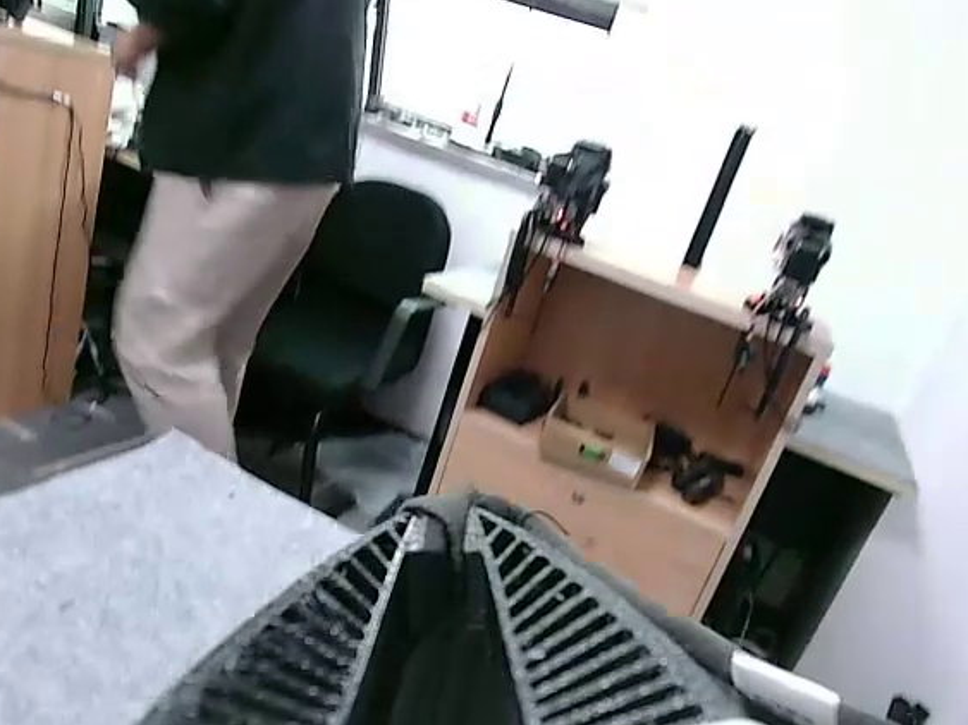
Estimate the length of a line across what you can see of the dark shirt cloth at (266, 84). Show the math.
True size ≈ 32.7 cm
Opposite edges: (153, 84), (361, 84)
Size in pixels = 361 - 153 = 208 px
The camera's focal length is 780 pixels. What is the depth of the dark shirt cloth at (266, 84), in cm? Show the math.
Distance = focal length * true size / size in pixels = 780 * 32.7 / 208 = 122.6 cm
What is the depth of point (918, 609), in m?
1.60
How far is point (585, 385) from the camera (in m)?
1.62
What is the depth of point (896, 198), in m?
1.66
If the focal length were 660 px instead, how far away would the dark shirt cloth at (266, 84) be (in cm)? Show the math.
Distance = focal length * true size / size in pixels = 660 * 32.7 / 208 = 103.8 cm
